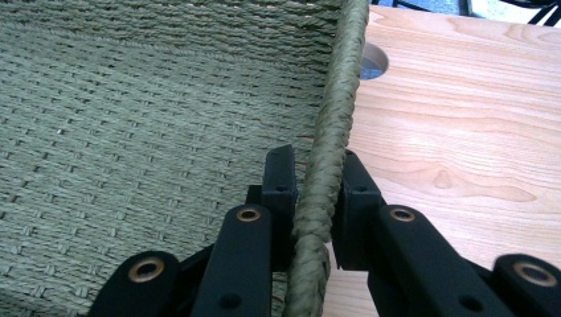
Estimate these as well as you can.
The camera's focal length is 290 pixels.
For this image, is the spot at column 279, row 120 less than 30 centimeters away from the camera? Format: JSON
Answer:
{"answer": true}
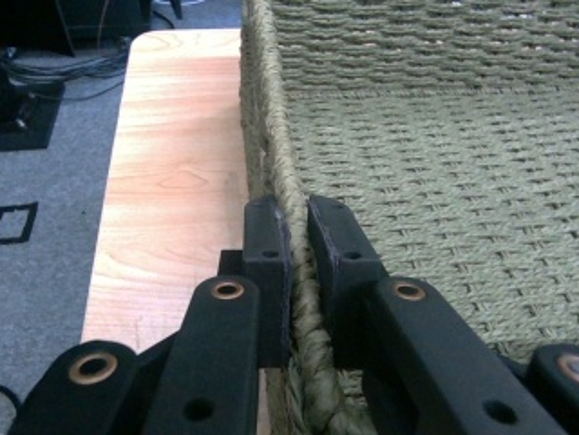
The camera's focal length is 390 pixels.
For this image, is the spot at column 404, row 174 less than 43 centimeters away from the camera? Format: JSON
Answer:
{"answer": true}
